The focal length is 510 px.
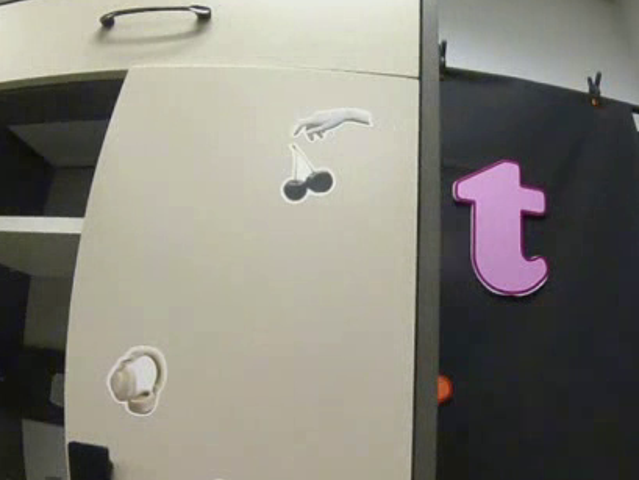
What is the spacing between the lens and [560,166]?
87.1cm

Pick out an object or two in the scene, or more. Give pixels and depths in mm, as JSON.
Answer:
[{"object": "cabinet", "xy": [267, 17], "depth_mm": 426}]

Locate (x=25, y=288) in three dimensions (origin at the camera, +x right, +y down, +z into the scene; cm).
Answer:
(-44.0, 6.9, 64.2)

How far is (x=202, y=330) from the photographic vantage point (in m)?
0.325

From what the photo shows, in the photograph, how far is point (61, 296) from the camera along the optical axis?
2.148 feet

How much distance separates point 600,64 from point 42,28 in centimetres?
177.6

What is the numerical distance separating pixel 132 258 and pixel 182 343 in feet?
0.255

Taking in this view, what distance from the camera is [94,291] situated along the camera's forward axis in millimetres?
331

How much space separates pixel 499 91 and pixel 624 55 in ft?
3.740

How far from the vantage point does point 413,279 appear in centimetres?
34.1

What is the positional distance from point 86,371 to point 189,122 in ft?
0.735

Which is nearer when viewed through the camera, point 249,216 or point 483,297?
point 249,216

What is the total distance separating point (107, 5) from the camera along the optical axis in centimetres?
44.4

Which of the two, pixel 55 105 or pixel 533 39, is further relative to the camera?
pixel 533 39

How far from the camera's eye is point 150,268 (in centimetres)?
33.7

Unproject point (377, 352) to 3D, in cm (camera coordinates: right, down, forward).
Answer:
(3.8, 8.6, 32.4)

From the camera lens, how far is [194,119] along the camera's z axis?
0.378 meters
